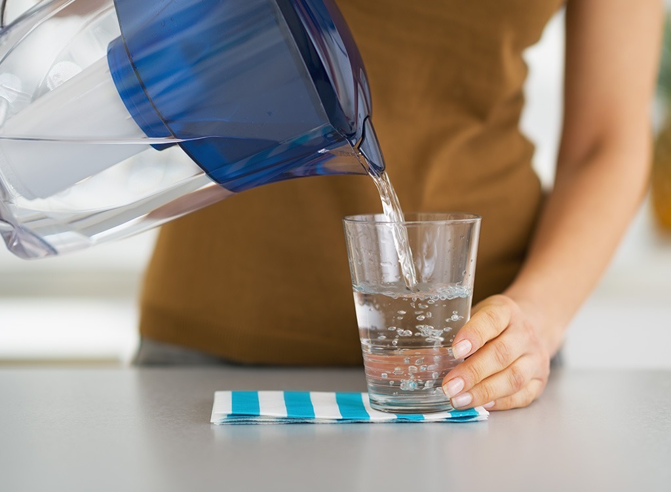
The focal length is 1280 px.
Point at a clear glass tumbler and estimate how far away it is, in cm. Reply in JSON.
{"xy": [411, 307], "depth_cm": 78.1}
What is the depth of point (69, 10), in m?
0.781
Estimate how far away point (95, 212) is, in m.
0.803
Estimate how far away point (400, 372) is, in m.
0.796
